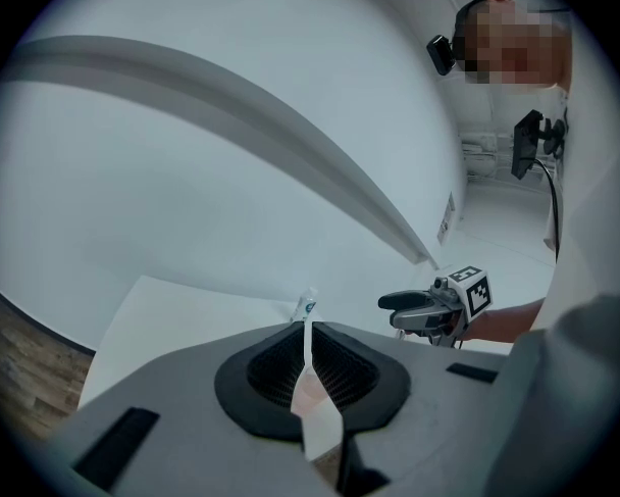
(1) Answer this for the image: the spot at pixel (322, 208) closer to the camera than the spot at pixel (315, 111)? Reply YES or NO.
Solution: NO
(2) For this image, is the spot at pixel (285, 216) less than 43 centimetres away from the camera? Reply YES or NO.
Solution: NO
(3) I'd like the distance from the camera to the spot at pixel (322, 120). Answer in cm. Just the number.
Solution: 45.6
(4) The spot at pixel (304, 303) is how far from the camera, in cm? Just the number.
Solution: 59.2
(5) Give me the direct distance from the spot at pixel (322, 208) to the spot at pixel (315, 111). Answer in cm. Just the number.
Solution: 42.8
